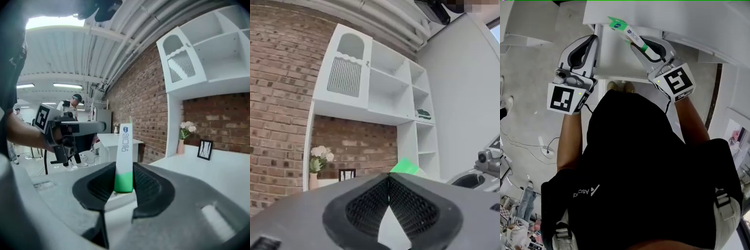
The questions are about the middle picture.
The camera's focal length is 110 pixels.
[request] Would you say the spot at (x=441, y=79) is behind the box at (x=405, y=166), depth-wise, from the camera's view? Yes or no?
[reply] yes
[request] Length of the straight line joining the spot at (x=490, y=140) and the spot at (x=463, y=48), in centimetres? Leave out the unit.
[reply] 119.1
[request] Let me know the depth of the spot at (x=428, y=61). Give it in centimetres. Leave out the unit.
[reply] 148.9
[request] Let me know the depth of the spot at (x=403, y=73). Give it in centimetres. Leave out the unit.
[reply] 106.1
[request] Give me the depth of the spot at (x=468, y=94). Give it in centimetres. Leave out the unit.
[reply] 97.0
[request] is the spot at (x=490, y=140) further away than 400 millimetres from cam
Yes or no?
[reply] yes
